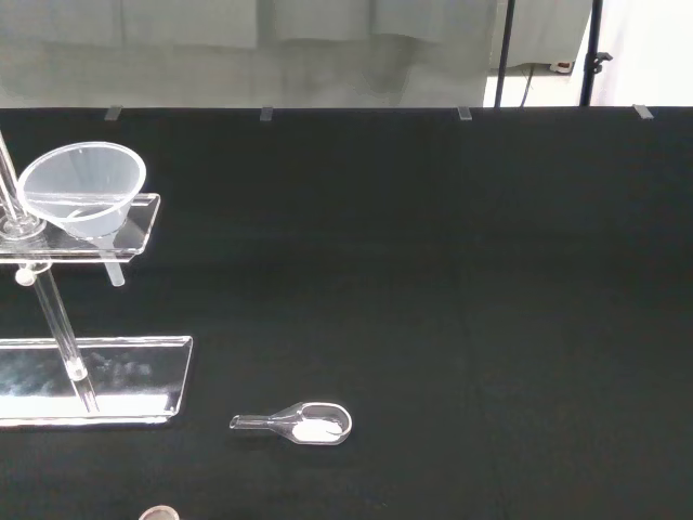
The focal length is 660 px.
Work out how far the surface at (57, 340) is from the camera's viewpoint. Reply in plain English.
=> Roughly 583 mm.
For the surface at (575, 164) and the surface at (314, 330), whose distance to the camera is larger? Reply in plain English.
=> The surface at (575, 164).
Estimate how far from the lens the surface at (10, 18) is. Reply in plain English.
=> Estimated at 1350 mm.
